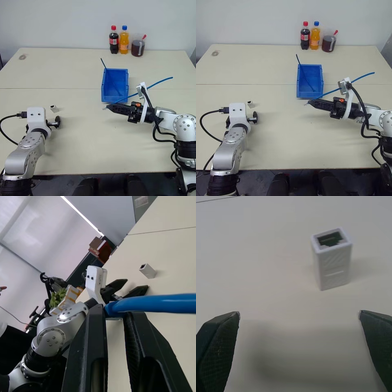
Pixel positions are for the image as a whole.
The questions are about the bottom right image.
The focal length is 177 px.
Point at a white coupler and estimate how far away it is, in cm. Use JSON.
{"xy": [331, 258], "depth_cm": 9.5}
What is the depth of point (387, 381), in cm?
7.1
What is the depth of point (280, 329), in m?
0.102
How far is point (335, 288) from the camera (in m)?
0.116
